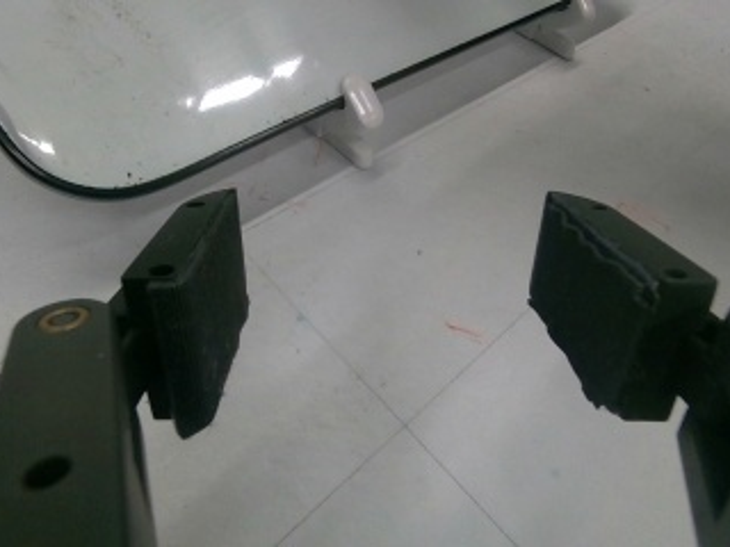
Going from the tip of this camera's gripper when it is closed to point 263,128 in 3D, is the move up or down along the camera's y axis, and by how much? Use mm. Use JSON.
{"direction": "up", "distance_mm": 47}

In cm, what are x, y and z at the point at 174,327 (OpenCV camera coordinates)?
(-3.0, 0.8, 7.6)

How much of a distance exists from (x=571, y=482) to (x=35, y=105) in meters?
0.191

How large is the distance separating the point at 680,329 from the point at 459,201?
0.465 ft

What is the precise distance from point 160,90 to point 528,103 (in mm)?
190

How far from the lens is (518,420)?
15.8 cm

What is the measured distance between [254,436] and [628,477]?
4.51 inches

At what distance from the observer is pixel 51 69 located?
141 mm

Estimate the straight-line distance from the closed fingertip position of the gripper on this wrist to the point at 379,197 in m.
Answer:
0.105

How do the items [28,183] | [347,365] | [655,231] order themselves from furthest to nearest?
[655,231] → [28,183] → [347,365]

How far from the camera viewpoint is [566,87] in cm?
28.2

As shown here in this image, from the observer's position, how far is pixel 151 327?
3.05 inches

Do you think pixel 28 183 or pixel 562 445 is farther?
pixel 28 183

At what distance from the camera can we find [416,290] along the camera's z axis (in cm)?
18.3

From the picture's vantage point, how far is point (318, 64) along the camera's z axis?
0.188 metres

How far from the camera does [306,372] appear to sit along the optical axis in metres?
0.158

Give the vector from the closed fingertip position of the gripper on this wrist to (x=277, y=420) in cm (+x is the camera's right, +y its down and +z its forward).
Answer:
(-3.0, 4.8, 4.0)

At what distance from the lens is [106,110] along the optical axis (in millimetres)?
148

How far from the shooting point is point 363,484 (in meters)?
0.140

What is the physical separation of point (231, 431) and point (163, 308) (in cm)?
8.0

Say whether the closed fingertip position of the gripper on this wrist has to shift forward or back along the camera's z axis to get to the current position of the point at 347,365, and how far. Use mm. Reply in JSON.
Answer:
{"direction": "forward", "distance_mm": 54}

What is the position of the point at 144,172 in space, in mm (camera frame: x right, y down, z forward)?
(-69, -32, 154)

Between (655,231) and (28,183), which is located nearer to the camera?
(28,183)

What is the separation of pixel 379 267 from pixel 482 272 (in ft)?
0.133

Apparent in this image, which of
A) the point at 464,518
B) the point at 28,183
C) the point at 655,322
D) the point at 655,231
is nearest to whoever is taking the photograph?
the point at 655,322

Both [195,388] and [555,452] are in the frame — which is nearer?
[195,388]

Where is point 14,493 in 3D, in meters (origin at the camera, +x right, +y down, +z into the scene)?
(-0.035, 0.022, 0.049)
